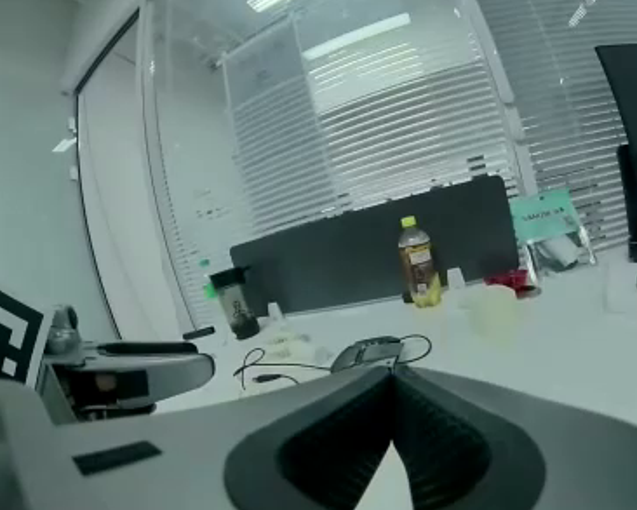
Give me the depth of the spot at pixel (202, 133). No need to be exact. 0.93 m
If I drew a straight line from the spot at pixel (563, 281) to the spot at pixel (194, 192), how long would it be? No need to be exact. 1.17 m
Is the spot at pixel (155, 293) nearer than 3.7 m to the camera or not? Yes
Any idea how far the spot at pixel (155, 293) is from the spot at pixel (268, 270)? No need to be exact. 1.32 m
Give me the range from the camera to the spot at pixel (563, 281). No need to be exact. 0.38 m
